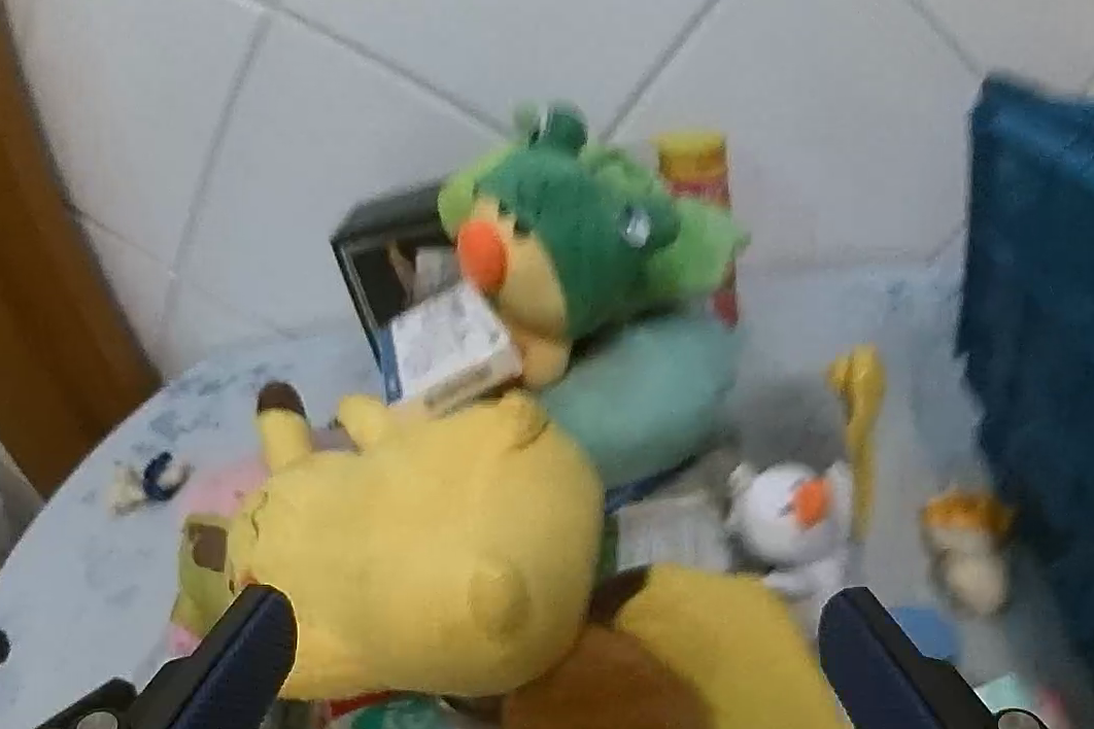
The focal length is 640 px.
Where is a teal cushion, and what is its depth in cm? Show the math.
Location: (644, 403)
Edges: (614, 336), (702, 452)
Apparent size = √((702 − 614)² + (452 − 336)²) = 146 px
Real size ≈ 9.7 cm
Distance = focal length × real size / apparent size = 640 × 9.7 / 146 = 42.5 cm
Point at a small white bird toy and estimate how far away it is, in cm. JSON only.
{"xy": [788, 526], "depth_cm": 28.7}
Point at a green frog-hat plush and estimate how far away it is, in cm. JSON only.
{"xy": [582, 238], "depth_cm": 33.3}
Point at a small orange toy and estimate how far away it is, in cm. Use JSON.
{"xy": [968, 536], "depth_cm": 34.4}
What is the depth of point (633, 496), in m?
0.464
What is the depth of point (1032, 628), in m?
0.309
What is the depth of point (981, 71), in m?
0.536
